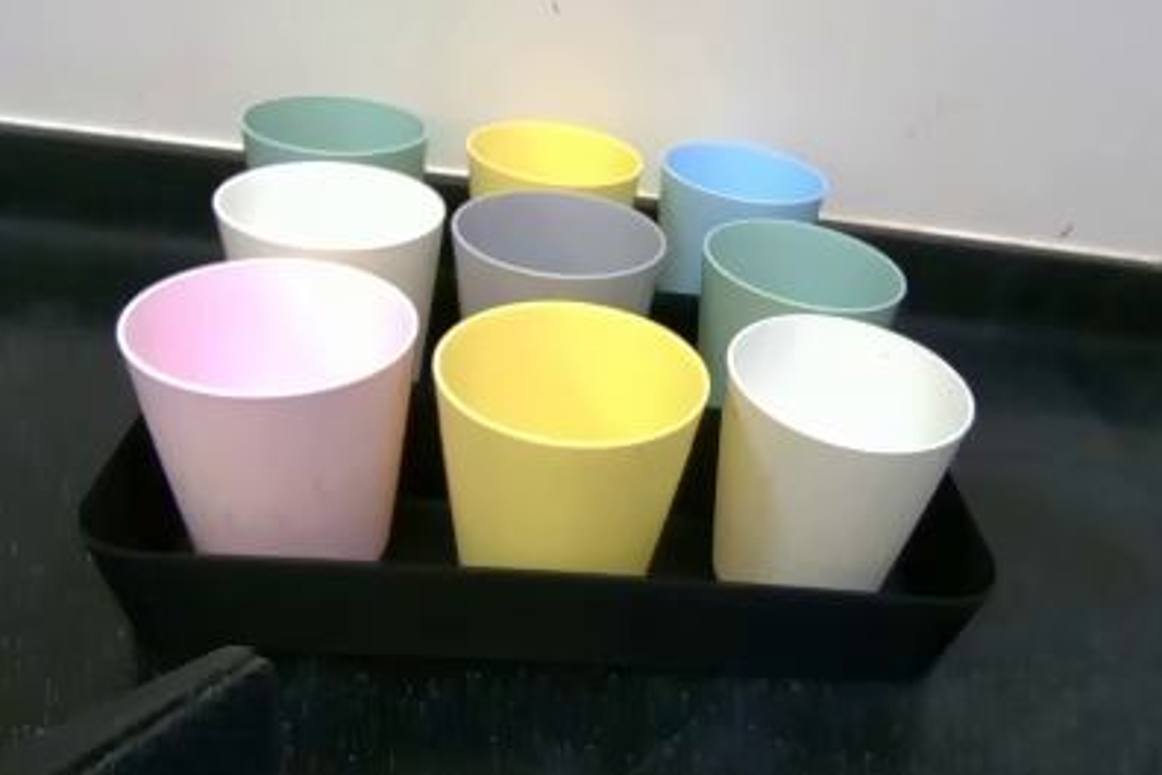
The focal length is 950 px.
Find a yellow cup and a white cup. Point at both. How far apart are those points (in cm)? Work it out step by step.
Yellow cup: at (567, 377), depth ≈ 29.1 cm
White cup: at (861, 386), depth ≈ 30.4 cm
Gap in the image plane ≈ 9.2 cm
Depth gap = 30.4 - 29.1 = 1.3 cm
Distance = √(gap in the image plane² + depth gap²) = √(9.2² + 1.3²) = 9.3 cm
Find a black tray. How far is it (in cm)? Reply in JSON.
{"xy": [412, 606], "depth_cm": 26.4}
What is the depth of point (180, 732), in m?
0.082
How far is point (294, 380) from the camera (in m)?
0.292
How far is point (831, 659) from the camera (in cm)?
29.1
